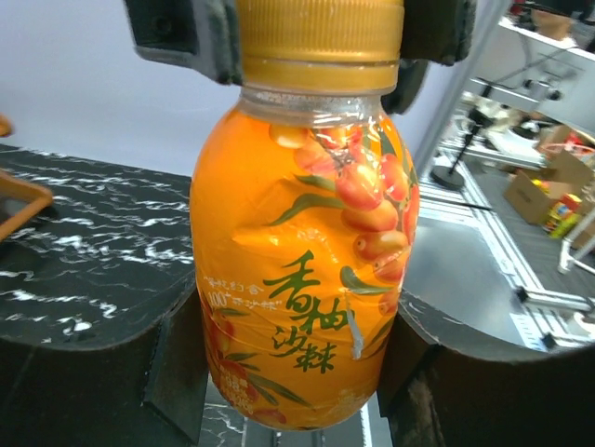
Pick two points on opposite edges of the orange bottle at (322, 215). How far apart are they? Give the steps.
Real span ≈ 5.7 cm
Edge pixels: (191, 215), (416, 215)
Span in pixels = 416 − 191 = 225 px
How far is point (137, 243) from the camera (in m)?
0.669
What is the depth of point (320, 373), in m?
0.096
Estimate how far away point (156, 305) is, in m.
0.095
